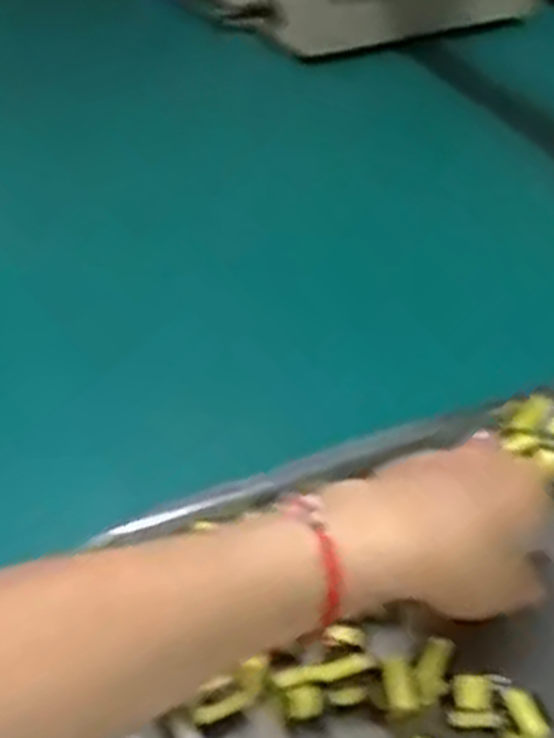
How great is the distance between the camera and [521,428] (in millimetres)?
619

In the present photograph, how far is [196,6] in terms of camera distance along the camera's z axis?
4.465ft

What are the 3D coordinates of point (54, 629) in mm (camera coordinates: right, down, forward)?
(-72, 86, 366)

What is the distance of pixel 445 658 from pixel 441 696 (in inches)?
0.68

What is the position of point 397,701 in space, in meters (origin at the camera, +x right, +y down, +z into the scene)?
(0.054, 0.147, 0.472)

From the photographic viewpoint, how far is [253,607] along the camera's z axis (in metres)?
0.388

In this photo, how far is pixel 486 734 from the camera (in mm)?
467

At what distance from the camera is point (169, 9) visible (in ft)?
4.550

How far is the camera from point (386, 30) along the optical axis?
1210 mm

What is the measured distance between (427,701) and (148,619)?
0.532 ft

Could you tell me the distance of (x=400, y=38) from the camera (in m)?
1.219

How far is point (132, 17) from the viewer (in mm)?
1423

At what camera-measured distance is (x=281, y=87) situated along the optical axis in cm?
136.8

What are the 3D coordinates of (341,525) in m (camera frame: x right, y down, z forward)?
(0.025, 0.060, 0.413)
